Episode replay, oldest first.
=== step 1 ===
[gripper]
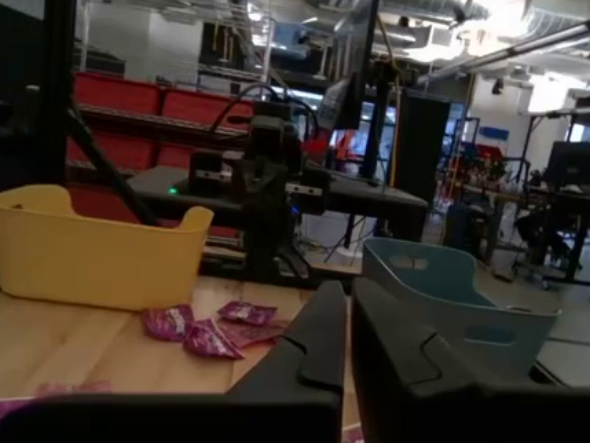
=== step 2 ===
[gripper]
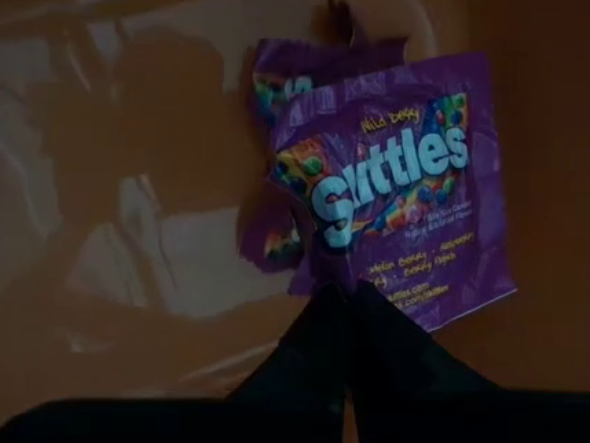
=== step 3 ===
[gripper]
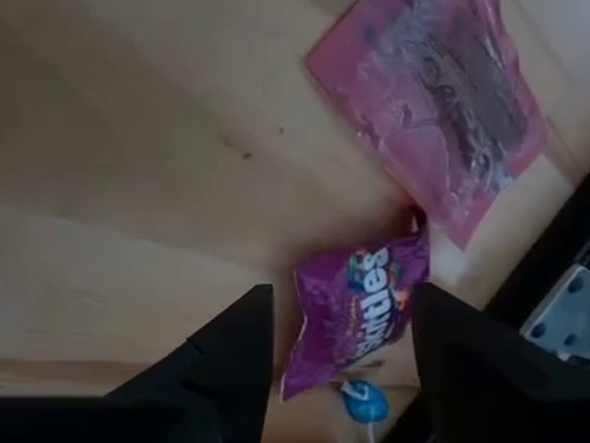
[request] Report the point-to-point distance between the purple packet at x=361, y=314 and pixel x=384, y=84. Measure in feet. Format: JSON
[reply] {"estimate_ft": 0.3}
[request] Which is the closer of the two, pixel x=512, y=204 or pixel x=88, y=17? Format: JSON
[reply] {"estimate": "pixel x=88, y=17"}
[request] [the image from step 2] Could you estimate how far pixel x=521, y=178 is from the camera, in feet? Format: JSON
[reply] {"estimate_ft": 0.5}
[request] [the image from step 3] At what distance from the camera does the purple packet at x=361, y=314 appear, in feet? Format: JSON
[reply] {"estimate_ft": 0.6}
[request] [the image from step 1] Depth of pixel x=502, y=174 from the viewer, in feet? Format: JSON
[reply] {"estimate_ft": 17.3}
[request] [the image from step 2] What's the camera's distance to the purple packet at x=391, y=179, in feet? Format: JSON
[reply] {"estimate_ft": 0.3}
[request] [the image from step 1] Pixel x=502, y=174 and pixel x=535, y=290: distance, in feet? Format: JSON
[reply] {"estimate_ft": 5.3}
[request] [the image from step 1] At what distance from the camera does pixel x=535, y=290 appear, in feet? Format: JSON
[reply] {"estimate_ft": 14.0}
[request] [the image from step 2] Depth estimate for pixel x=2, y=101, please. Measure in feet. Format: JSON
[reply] {"estimate_ft": 0.5}
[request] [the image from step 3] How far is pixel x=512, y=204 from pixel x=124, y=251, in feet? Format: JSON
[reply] {"estimate_ft": 0.6}
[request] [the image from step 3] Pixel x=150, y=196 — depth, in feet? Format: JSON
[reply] {"estimate_ft": 0.4}
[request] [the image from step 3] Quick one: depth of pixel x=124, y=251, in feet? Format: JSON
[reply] {"estimate_ft": 0.4}
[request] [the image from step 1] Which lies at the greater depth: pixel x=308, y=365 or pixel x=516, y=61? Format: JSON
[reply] {"estimate": "pixel x=516, y=61"}
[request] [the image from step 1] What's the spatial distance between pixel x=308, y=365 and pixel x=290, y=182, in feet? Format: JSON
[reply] {"estimate_ft": 1.8}
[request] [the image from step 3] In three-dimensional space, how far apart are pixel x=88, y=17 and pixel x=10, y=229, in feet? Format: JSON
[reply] {"estimate_ft": 0.2}
